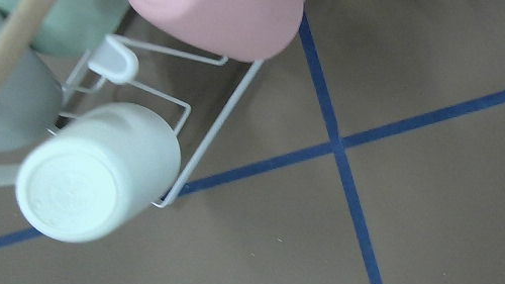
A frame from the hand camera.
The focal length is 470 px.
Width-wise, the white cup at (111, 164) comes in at 6 centimeters.
